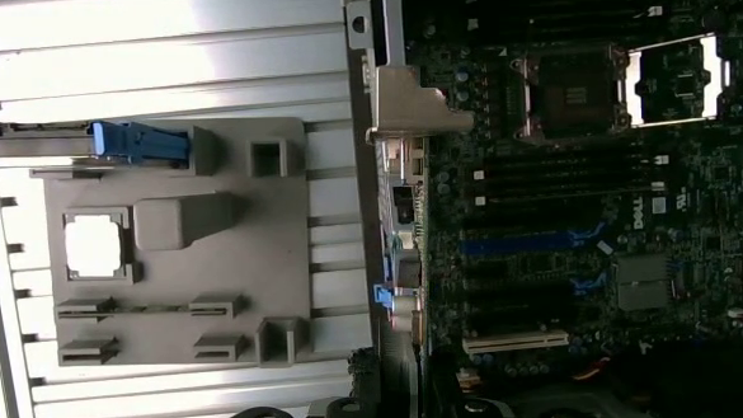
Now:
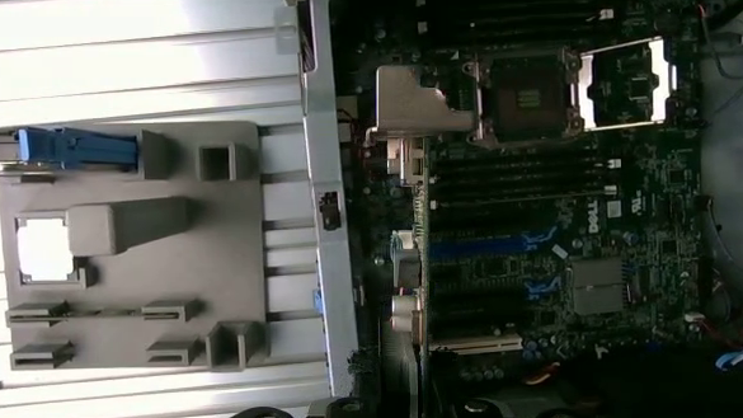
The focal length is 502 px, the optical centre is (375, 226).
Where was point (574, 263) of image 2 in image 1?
[619, 259]
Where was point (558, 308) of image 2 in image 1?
[602, 304]
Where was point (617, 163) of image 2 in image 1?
[665, 159]
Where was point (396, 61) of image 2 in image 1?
[445, 58]
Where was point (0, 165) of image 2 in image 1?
[70, 159]
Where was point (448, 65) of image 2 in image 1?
[497, 62]
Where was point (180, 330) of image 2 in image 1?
[227, 327]
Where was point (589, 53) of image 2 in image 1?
[638, 50]
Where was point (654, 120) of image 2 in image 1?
[706, 116]
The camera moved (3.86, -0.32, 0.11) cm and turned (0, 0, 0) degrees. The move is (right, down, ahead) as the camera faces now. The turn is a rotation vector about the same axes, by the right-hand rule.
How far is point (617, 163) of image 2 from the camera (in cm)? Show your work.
Same point in image 1: (665, 159)
Lens distortion: small
Corrected for the turn = (665, 159) rotated by (0, 0, 0) degrees = (665, 159)
Shift in x = 665 - 617 = 48 px
Pixels from centre = 665 - 375 = 290 px
Depth = (focal length * move right - pixels from centre * move ahead) / shift = (502 * 3.86 - 290 * 0.11) / 48 = (1937.72 - 31.9) / 48 = 1905.82 / 48 = 39.7 cm
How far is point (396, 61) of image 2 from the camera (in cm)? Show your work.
Same point in image 1: (445, 58)
Lens distortion: small
Corrected for the turn = (445, 58) rotated by (0, 0, 0) degrees = (445, 58)
Shift in x = 445 - 396 = 49 px
Pixels from centre = 445 - 375 = 70 px
Depth = (focal length * move right - pixels from centre * move ahead) / shift = (502 * 3.86 - 70 * 0.11) / 49 = (1937.72 - 7.7) / 49 = 1930.02 / 49 = 39.4 cm
